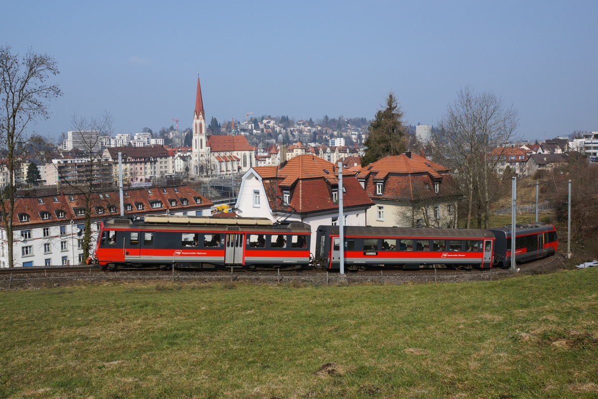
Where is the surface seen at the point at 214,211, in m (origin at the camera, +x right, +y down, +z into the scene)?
(-13.82, 1.90, 79.06)

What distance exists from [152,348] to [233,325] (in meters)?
2.74

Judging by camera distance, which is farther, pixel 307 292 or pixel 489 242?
pixel 489 242

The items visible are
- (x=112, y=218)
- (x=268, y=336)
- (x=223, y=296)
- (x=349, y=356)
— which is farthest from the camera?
(x=112, y=218)

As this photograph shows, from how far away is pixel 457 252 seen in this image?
95.1 feet

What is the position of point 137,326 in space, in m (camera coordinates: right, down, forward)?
(-4.80, 3.78, 14.42)

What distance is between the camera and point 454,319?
549 inches

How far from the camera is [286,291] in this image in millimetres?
20297

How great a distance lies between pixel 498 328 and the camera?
1244 cm

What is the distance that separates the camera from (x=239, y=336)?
1340 centimetres

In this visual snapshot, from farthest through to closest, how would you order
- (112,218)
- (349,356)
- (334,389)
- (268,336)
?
(112,218) → (268,336) → (349,356) → (334,389)

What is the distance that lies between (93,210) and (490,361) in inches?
2440

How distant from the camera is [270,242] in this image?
26453 mm

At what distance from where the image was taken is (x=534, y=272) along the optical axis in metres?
25.8

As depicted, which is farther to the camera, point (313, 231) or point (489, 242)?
point (313, 231)

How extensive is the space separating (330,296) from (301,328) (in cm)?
489

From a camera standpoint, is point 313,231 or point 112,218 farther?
point 313,231

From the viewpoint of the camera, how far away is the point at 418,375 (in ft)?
31.4

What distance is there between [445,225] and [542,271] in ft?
55.4

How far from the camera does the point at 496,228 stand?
103ft

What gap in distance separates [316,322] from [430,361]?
4914 millimetres

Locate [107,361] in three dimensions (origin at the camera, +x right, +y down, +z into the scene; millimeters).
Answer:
(-4557, 3846, 11562)

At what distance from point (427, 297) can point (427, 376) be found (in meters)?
8.90
